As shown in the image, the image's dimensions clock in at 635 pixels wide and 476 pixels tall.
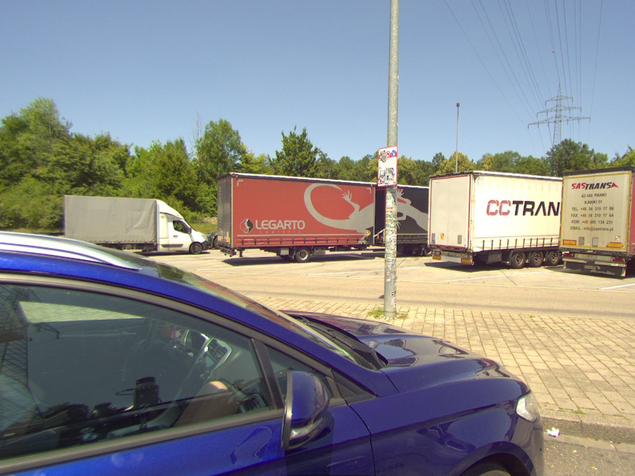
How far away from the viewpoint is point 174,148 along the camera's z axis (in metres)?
44.3

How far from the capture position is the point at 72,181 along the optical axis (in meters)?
37.1

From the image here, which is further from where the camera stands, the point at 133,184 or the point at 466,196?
the point at 133,184

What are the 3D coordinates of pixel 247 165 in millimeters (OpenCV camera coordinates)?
(-7785, -7762, 44015)

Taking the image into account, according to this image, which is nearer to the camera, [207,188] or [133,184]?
[133,184]

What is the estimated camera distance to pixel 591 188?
14.7m

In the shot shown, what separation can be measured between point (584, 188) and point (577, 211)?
92 centimetres

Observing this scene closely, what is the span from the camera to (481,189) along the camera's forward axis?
15.7 m

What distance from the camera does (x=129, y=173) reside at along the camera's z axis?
44.2m

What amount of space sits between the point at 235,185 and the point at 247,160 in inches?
1044

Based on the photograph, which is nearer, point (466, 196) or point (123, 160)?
point (466, 196)

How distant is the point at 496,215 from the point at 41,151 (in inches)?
1615

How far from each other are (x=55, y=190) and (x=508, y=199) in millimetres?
37809

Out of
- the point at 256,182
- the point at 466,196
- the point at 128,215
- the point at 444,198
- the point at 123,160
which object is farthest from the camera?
the point at 123,160

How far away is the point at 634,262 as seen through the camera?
48.3ft

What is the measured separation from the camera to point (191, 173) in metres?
38.5

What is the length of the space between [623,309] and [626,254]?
9.42 metres

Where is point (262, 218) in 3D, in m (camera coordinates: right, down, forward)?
(-2.50, -0.85, 18.24)

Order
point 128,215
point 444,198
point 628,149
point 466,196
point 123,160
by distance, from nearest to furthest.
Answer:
point 466,196 < point 444,198 < point 128,215 < point 628,149 < point 123,160

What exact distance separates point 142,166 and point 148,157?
1.72 m

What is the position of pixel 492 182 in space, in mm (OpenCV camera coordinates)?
(7318, -2233, 15968)

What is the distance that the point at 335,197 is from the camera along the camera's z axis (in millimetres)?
19968

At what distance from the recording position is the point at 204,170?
4173 cm
